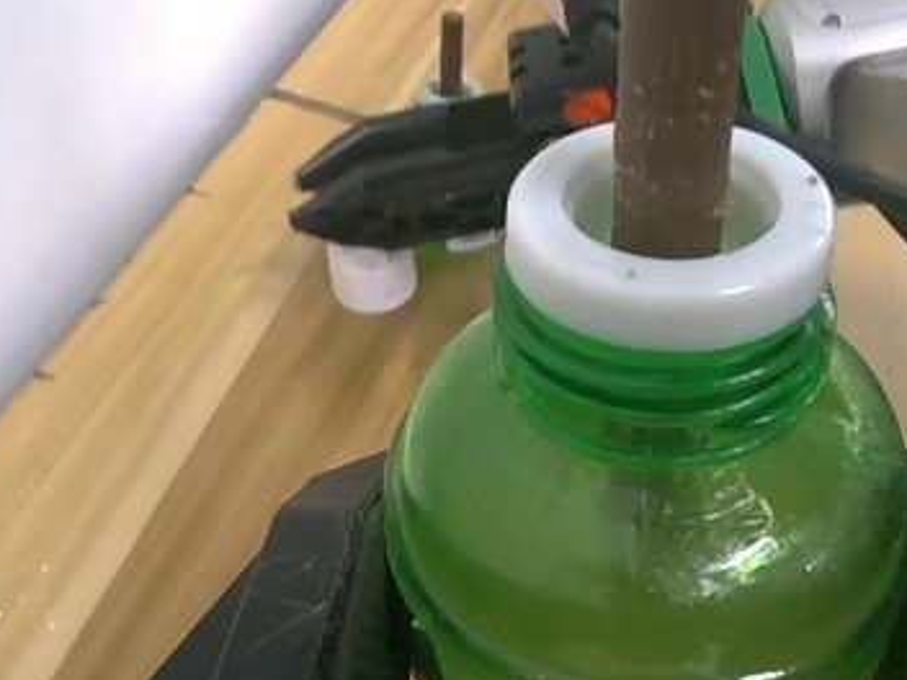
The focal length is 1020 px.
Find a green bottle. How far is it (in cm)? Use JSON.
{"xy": [648, 490], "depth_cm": 6.7}
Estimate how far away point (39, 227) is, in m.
0.32
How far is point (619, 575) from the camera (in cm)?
6.8
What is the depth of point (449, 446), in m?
0.07
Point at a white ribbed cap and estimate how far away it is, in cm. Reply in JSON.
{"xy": [604, 292], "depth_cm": 5.9}
